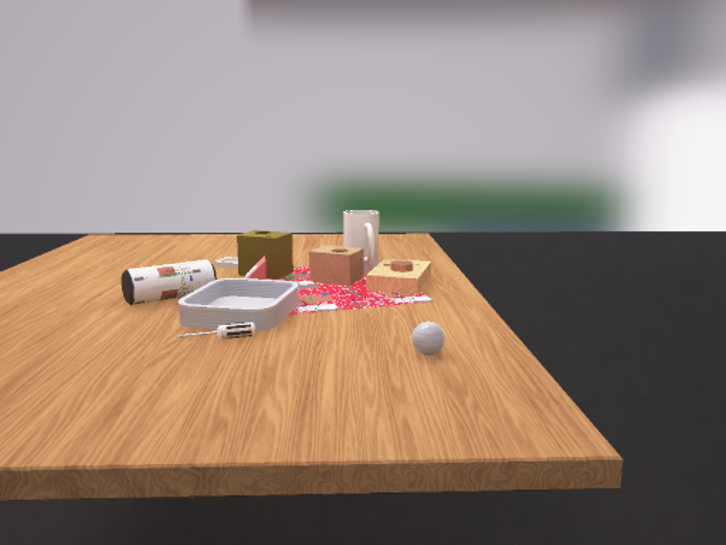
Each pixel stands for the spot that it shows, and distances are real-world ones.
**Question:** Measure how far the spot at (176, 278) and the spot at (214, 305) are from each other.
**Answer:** 15.5 cm

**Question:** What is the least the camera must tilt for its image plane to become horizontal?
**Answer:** 77 deg

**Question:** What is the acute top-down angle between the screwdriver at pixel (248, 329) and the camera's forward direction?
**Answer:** 70 deg

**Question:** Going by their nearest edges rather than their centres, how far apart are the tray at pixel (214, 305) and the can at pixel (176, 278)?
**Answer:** 1.9 cm

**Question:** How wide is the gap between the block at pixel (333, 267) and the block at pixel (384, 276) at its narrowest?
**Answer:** 2.7 cm

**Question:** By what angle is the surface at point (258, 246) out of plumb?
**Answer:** 0 deg

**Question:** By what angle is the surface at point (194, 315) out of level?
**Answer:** 90 deg

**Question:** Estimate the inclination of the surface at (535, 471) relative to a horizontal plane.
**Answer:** 90 deg

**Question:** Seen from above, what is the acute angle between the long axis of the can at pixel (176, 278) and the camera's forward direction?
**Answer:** 54 deg

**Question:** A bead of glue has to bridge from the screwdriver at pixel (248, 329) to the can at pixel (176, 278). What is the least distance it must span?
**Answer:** 18.2 cm

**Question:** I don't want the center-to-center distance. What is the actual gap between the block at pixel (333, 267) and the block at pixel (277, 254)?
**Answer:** 5.9 cm

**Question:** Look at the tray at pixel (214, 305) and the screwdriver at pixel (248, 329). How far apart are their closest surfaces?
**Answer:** 0.6 cm

